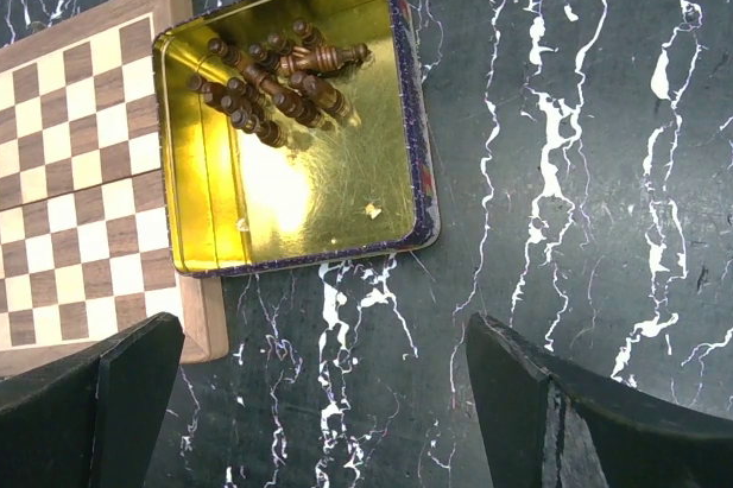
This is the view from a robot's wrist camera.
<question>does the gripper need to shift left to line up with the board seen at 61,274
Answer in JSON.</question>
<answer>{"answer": true}</answer>
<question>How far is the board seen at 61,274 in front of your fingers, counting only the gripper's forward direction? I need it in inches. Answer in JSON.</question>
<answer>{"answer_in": 7.2}</answer>
